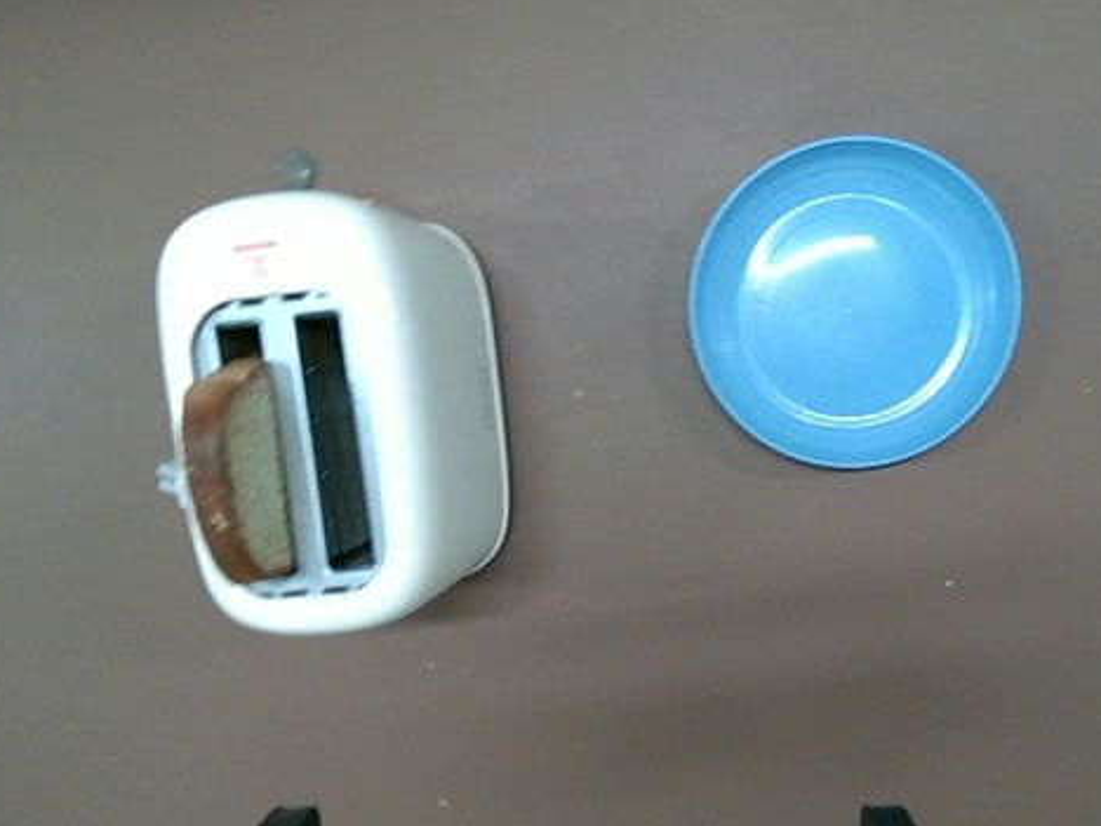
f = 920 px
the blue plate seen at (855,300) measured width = 199 mm.
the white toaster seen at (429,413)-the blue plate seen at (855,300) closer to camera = The white toaster.
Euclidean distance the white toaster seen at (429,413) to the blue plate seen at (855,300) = 271 mm.
